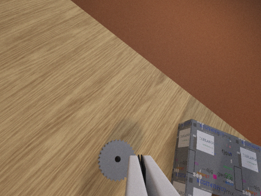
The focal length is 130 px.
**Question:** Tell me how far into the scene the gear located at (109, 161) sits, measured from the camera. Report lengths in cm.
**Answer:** 15.5 centimeters

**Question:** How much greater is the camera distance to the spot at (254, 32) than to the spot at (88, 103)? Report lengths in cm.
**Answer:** 160.8 centimeters

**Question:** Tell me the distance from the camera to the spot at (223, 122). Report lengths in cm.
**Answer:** 24.9 centimeters

